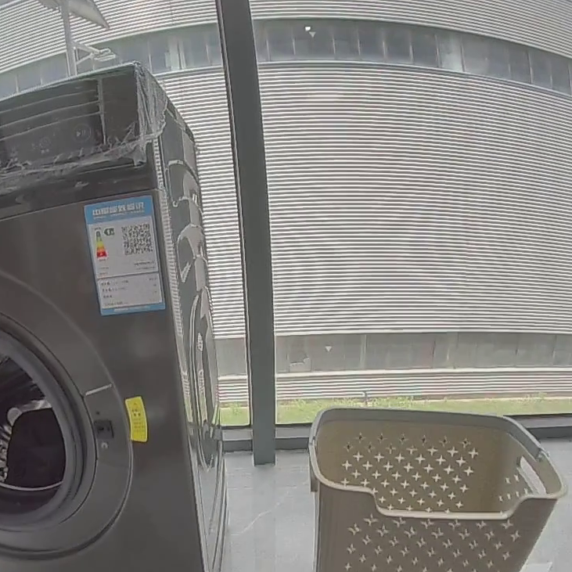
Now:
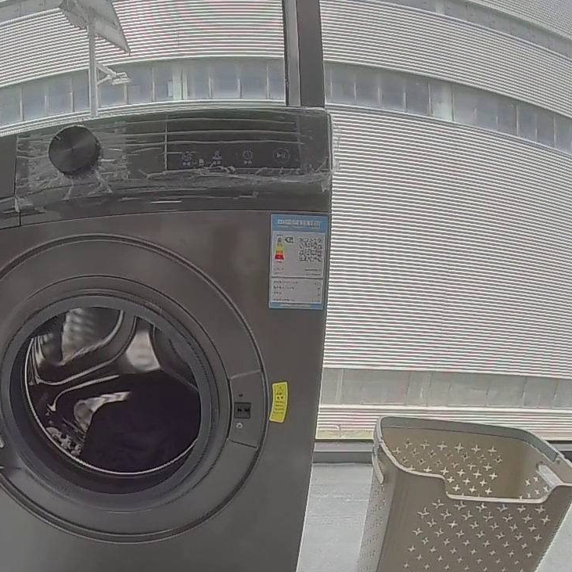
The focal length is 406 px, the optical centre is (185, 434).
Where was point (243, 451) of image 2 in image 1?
[114, 470]
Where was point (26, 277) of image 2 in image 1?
out of view
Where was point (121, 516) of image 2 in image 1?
[20, 535]
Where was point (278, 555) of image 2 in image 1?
out of view
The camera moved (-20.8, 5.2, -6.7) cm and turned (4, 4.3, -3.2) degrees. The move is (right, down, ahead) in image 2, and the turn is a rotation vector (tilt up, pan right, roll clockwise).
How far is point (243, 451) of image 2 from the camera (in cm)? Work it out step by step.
In image 1: (114, 470)
Lens distortion: small
With the camera's turn undone = (114, 470) rotated by (-4, -4.3, 3.2) degrees = (79, 495)
Shift in x = 79 - 243 = -164 px
Pixels from centre = 79 - 185 = -106 px
Depth = (focal length · move right - pixels from centre · move ahead) / shift = (406 · (-20.8) - (-106) · (-6.7)) / (-164) = (-8444.8 - 710.2) / (-164) = -9155 / (-164) = 55.8 cm
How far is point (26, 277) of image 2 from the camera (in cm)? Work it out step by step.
In image 1: out of view, so can't triangulate
Estimated depth ≈ 48.5 cm
